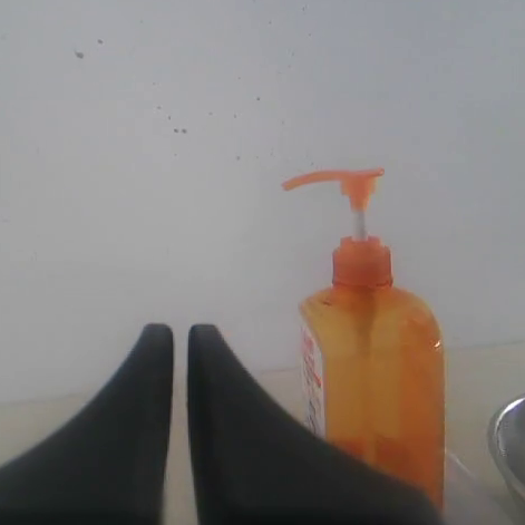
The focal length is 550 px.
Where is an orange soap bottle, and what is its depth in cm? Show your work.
Pixel: (378, 362)
Opposite edges: (302, 346), (441, 334)
Size in the image = sqrt((441 - 302)**2 + (346 - 334)**2) = 140 px
Actual size ~ 8.7 cm
Distance from the camera = focal length * actual size / size in the image = 550 * 8.7 / 140 = 34.2 cm
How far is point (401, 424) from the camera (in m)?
0.341
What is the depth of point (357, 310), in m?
0.349
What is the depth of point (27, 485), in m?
0.057
